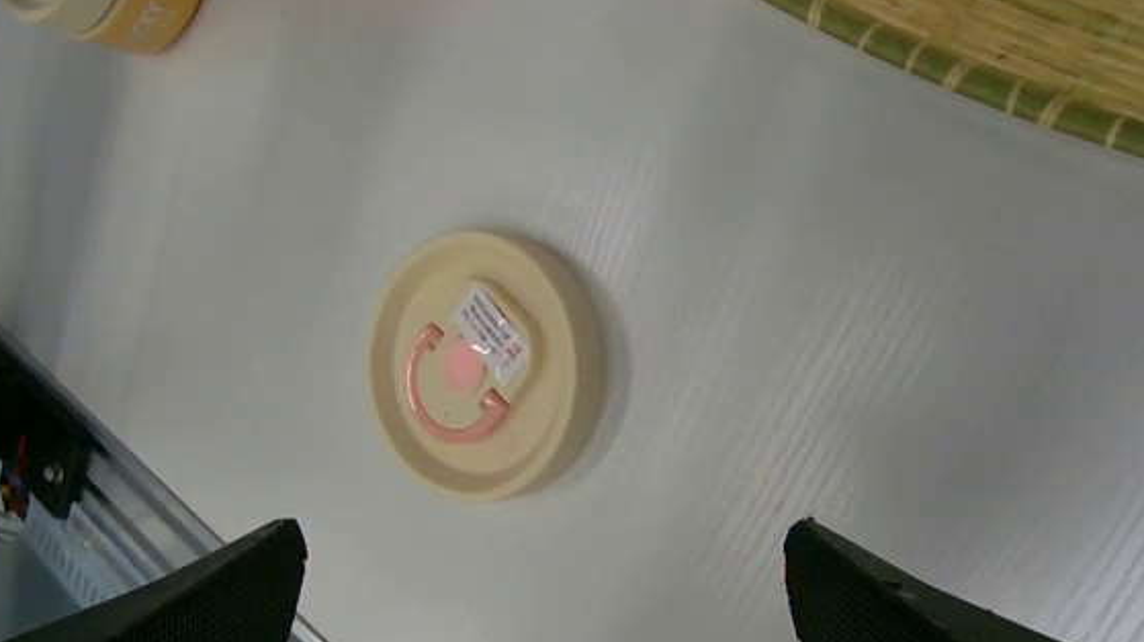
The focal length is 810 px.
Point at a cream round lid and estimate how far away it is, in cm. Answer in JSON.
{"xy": [488, 342], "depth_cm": 32.9}
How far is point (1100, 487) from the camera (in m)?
0.23
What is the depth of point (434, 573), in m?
0.38
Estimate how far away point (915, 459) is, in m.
0.26
